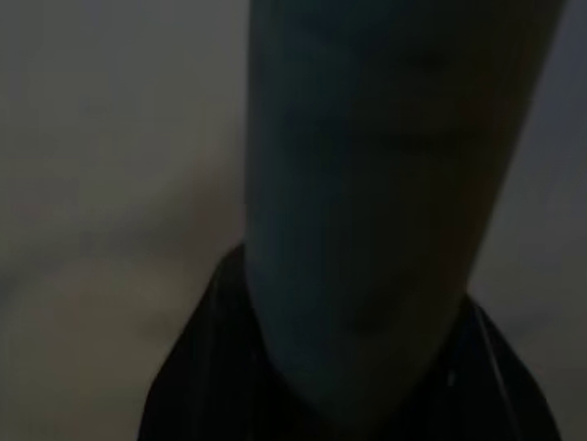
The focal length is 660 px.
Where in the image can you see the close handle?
(401, 128)

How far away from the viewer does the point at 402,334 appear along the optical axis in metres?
0.068

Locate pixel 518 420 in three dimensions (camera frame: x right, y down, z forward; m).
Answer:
(0.022, 0.020, 0.067)

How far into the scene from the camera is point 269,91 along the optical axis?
5.7 centimetres

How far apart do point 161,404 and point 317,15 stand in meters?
0.041

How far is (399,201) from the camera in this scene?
58 millimetres

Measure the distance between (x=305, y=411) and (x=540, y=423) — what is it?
0.081 ft

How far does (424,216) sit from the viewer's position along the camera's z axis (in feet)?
0.195

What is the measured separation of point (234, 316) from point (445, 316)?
0.022 meters

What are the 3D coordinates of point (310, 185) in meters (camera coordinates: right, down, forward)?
(0.001, -0.003, 0.058)

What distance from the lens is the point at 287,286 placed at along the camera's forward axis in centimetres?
6.6

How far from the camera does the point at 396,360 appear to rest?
0.231 feet

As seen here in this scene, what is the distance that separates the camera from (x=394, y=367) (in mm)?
71

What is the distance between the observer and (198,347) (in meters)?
0.070
